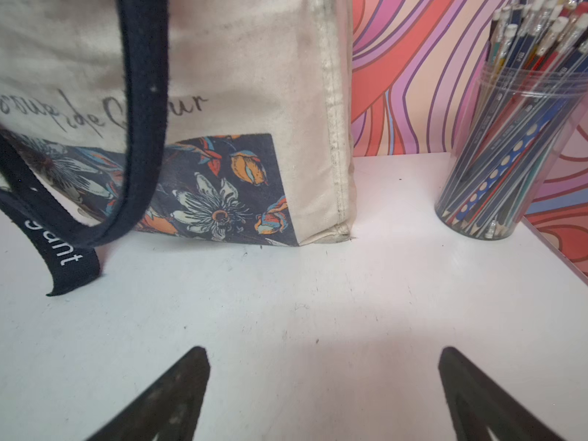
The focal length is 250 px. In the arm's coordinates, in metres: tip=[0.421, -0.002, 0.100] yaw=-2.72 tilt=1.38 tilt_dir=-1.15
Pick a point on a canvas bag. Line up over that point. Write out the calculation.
Canvas bag: at (254, 158)
Going straight down, the gripper lands at: (321, 435)
Offset right in the image ≈ -0.049 m
Offset up in the image ≈ 0.115 m
Image right, in the arm's axes = (cos(yaw), sin(yaw)) = (cos(-2.72), sin(-2.72)) = (-0.912, -0.409)
Image up, in the arm's axes = (-sin(yaw), cos(yaw)) = (0.409, -0.912)
Move = offset right × image right + offset up × image up = -0.049 × (-0.912, -0.409) + 0.115 × (0.409, -0.912) = (0.092, -0.085) m
Goal = tip + move = (0.421, -0.002) + (0.092, -0.085) = (0.513, -0.087) m
Length of the move = √(0.092² + (-0.085)²) = 0.125 m
Lined up already (within 0.02 m)? 0.125 ≥ 0.02, so no
